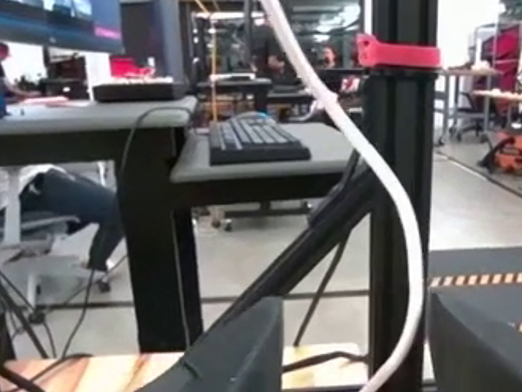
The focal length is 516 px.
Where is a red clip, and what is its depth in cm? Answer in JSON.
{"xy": [398, 53], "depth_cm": 32.6}
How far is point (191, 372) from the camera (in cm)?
6.9
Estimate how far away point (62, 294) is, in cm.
238.3
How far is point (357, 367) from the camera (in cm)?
52.8
